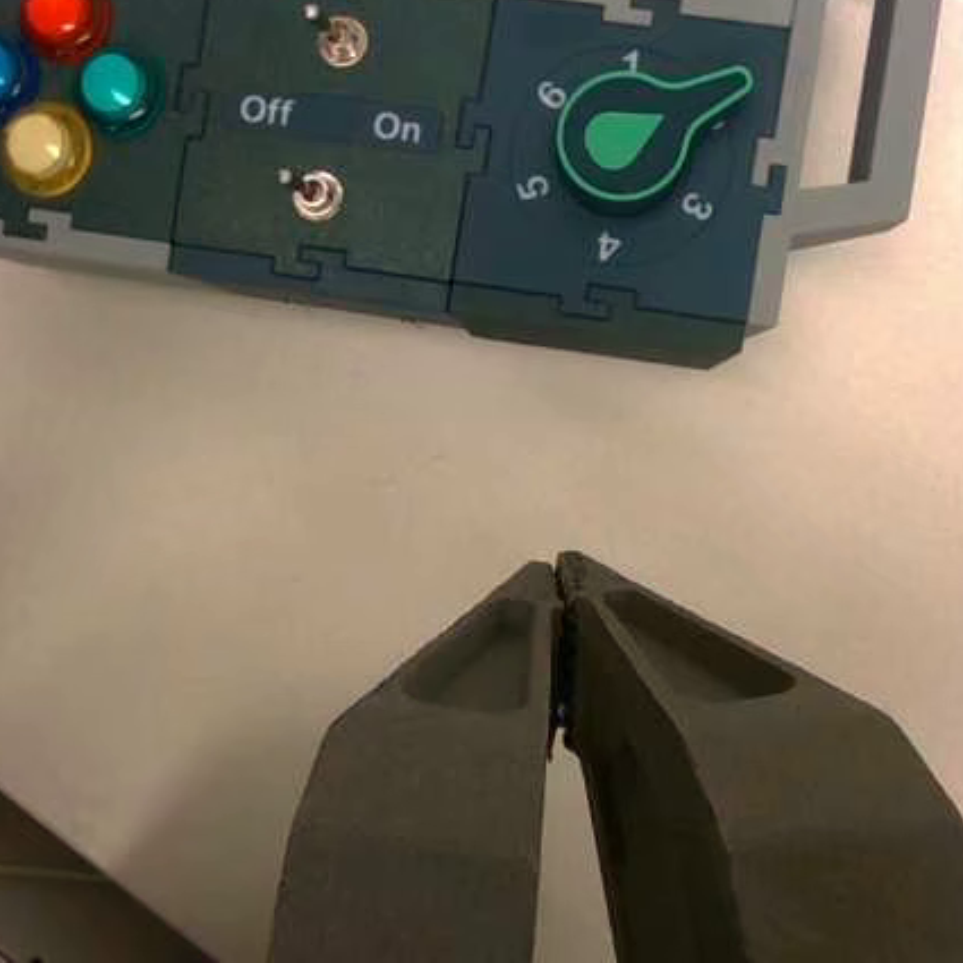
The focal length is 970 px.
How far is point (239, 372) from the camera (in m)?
0.418
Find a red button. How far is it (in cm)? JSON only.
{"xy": [66, 1], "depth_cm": 32.3}
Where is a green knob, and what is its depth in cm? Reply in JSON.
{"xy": [633, 118], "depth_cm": 29.7}
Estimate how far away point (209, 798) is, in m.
0.421
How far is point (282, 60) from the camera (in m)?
0.328
